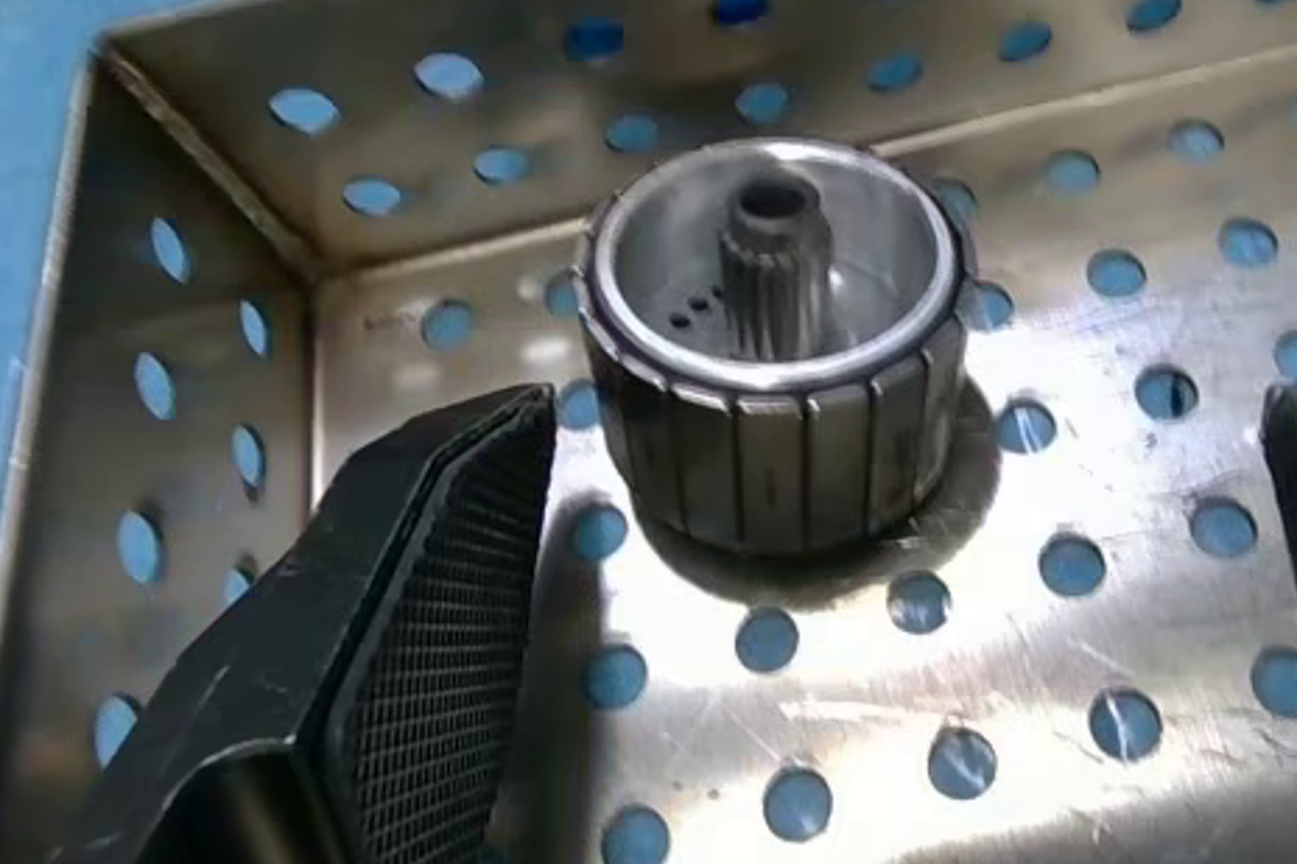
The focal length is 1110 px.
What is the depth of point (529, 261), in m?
0.125
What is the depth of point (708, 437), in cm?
9.0
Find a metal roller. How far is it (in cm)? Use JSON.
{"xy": [767, 281], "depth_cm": 8.6}
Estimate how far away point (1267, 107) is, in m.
0.125
